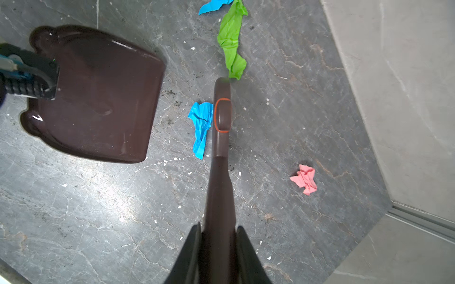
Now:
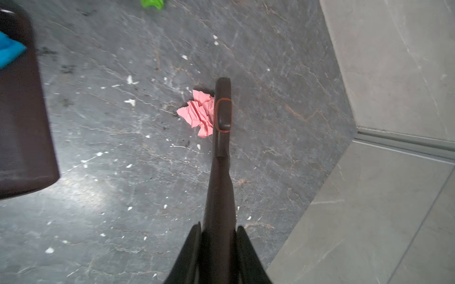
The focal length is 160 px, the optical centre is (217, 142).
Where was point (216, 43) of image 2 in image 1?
[267, 103]
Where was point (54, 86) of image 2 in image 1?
[167, 111]
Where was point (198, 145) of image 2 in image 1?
[239, 173]
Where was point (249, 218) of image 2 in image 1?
[269, 258]
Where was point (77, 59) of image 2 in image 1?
[184, 99]
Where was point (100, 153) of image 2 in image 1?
[176, 159]
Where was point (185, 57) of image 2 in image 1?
[245, 108]
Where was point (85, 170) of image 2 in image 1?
[163, 168]
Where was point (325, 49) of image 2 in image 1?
[356, 122]
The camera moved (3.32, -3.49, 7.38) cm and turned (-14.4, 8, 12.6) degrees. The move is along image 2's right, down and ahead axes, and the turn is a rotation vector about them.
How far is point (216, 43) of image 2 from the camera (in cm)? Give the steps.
Match in image 1: (267, 103)
Lens distortion: small, but non-square pixels can throw off triangulation
Depth ≈ 23.1 cm
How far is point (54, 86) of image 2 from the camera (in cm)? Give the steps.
Match in image 1: (167, 111)
Lens distortion: small
Without the rotation = (167, 111) rotated by (14.4, -8, -12.6) degrees = (125, 80)
Shift in x = 125 − 54 = 71 px
Pixels from centre = 125 − 217 = -92 px
Depth = (focal length × move right − pixels from centre × move ahead) / shift = (160 × 3.32 − (-92) × 7.38) / 71 = (531.2 − (-678.96)) / 71 = 1210.16 / 71 = 17.0 cm
